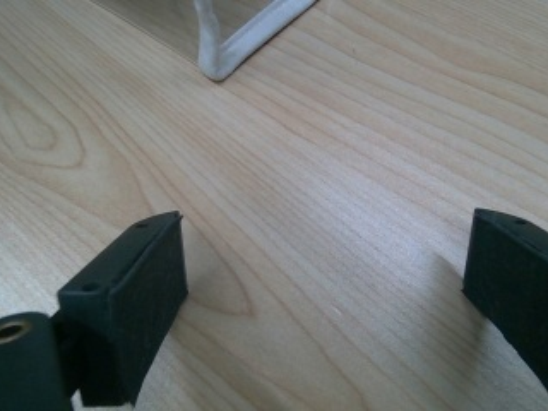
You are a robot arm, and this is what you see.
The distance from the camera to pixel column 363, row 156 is 4.8 in.
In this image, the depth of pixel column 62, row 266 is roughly 4.3 in.
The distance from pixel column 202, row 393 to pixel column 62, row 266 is 2.2 in.
